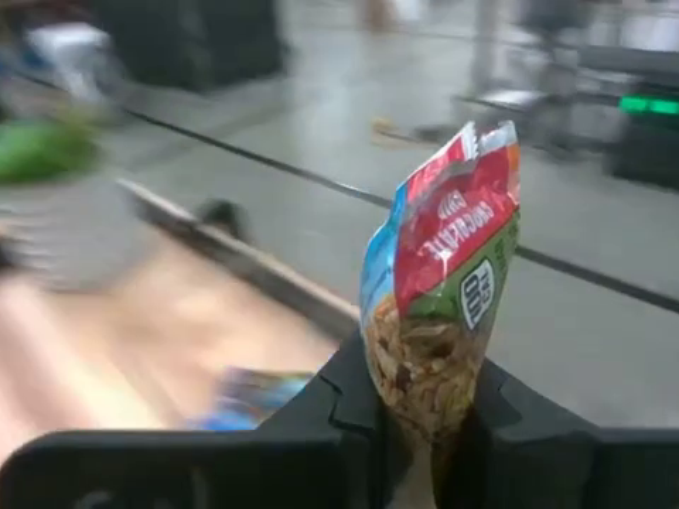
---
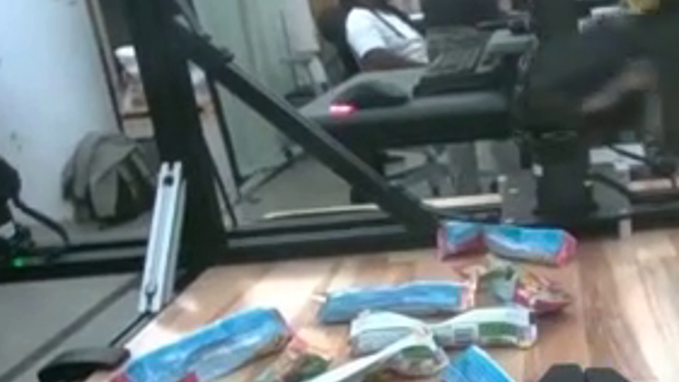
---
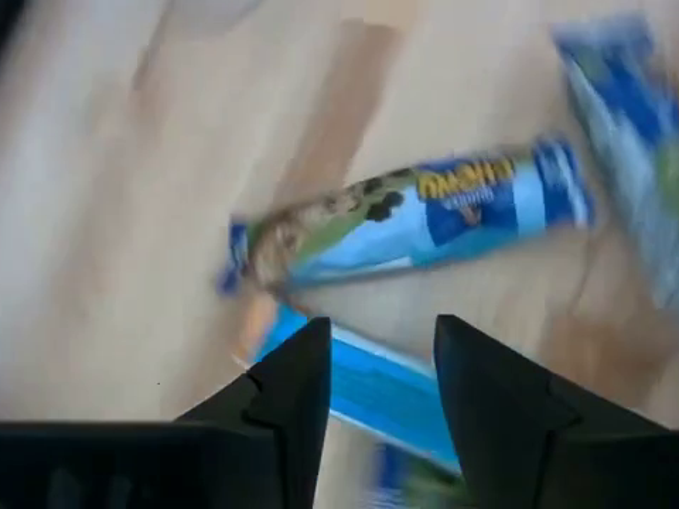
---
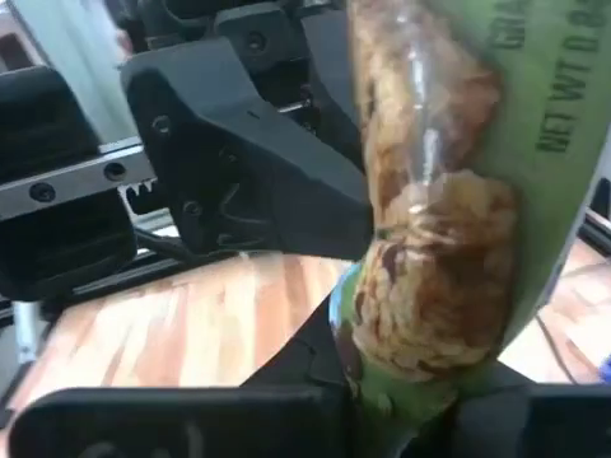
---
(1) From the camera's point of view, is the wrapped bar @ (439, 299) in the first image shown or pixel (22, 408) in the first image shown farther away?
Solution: pixel (22, 408) in the first image shown
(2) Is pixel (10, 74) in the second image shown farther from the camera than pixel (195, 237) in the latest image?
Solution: yes
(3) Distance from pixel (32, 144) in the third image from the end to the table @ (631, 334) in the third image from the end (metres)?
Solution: approx. 3.91 meters
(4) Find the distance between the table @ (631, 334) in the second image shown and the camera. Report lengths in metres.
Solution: approx. 0.51 meters
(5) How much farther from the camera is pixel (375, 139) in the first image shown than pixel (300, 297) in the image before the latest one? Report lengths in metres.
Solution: 2.69 meters
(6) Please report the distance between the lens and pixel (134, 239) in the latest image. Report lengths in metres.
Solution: approx. 0.14 meters
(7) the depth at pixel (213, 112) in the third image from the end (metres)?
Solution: approx. 0.81 meters
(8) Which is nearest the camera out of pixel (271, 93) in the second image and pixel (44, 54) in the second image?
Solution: pixel (271, 93) in the second image
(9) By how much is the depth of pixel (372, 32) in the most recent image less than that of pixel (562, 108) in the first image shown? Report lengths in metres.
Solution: 2.57 meters
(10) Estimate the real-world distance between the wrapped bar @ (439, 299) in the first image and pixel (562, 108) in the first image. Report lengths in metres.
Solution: approx. 3.00 meters
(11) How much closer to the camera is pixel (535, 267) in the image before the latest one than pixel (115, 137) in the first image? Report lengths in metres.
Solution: 3.11 meters
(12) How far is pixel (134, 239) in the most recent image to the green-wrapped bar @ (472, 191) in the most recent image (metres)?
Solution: approx. 0.12 meters
